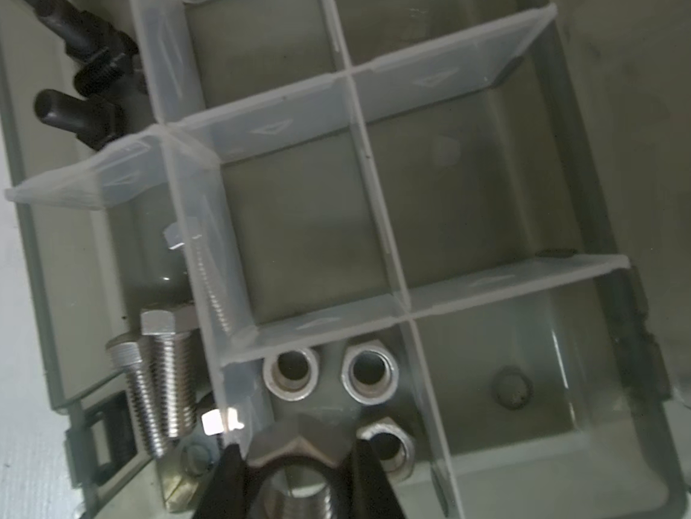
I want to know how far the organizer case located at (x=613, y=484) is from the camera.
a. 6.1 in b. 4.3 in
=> a. 6.1 in
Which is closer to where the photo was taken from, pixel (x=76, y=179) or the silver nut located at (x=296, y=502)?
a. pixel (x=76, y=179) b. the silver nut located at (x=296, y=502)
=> b. the silver nut located at (x=296, y=502)
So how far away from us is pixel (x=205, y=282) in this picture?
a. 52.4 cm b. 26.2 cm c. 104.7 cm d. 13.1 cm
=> d. 13.1 cm
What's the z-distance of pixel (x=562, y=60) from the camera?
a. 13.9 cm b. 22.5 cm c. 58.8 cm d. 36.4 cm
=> a. 13.9 cm
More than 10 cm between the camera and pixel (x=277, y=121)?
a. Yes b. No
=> a. Yes
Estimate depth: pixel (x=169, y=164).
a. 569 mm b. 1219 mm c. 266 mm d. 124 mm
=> d. 124 mm
